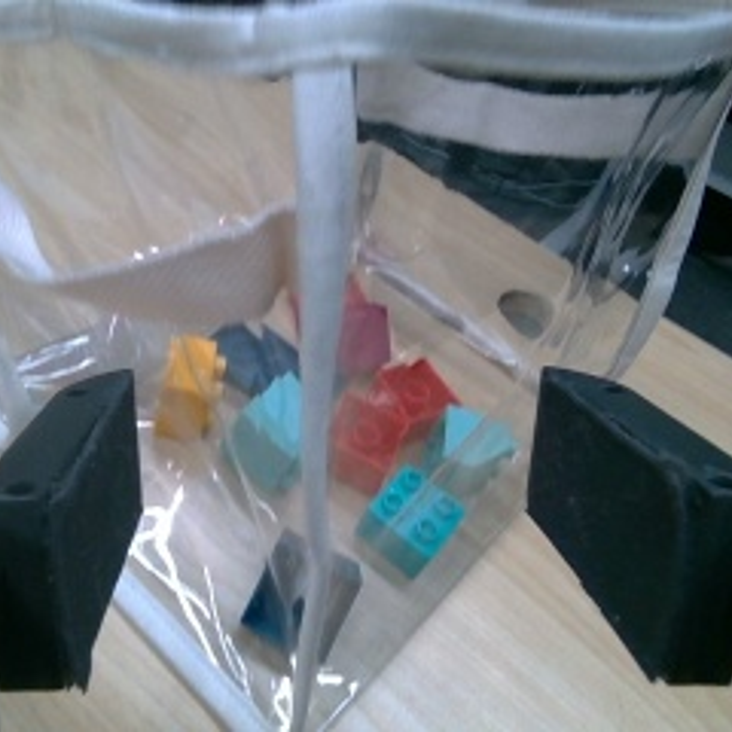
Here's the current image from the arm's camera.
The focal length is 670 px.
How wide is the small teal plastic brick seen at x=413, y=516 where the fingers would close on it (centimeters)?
2.9 centimeters
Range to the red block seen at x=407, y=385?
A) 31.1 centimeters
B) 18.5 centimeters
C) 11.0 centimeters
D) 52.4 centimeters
A) 31.1 centimeters
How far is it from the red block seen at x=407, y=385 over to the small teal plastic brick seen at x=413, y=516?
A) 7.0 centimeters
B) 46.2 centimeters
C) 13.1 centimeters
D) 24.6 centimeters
A) 7.0 centimeters
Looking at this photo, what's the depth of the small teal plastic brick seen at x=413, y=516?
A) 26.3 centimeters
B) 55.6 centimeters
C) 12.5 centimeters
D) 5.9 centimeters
A) 26.3 centimeters
